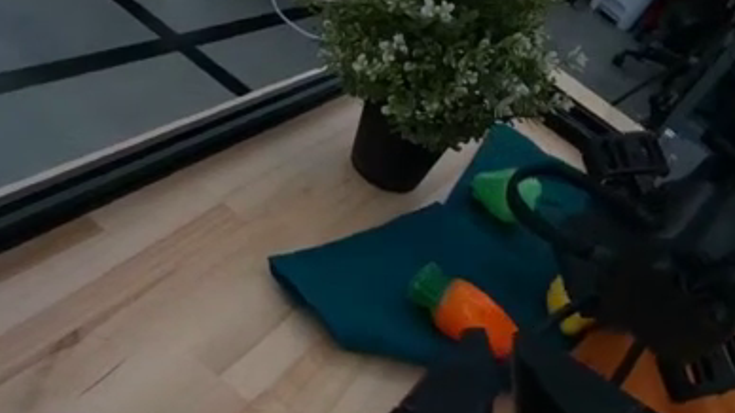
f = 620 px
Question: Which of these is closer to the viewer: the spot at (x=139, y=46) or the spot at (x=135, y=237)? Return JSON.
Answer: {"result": "spot at (x=135, y=237)"}

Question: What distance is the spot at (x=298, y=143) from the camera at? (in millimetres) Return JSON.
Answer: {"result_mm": 530}

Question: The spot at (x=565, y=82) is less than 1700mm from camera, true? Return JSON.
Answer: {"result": true}

